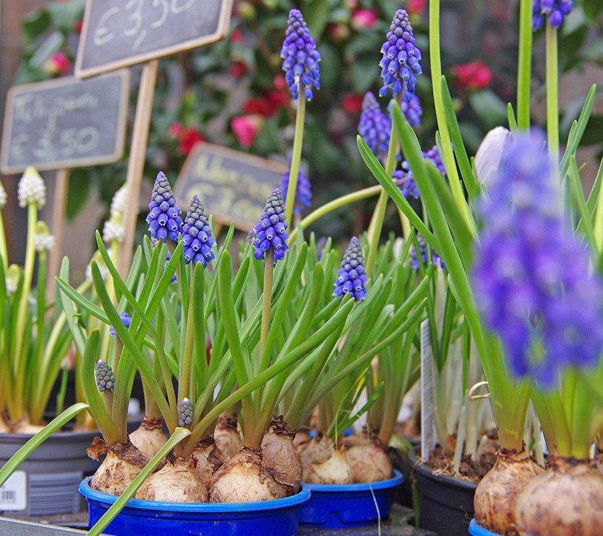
A gripper closing on the green flower stem at pixel [381, 199] needs an opening of about 6 mm.
Measured from the camera, the closer of the blue muscari flower head at pixel [400, 58] and the wooden stake at pixel [137, 162] is the blue muscari flower head.
As for the plastic pot rim at pixel [195, 506] and the green flower stem at pixel [381, 199], the farther away is the green flower stem.
The object referred to as the blue muscari flower head at pixel [400, 58] is roughly 49 mm long.
For the blue muscari flower head at pixel [400, 58], the width is 21 mm.
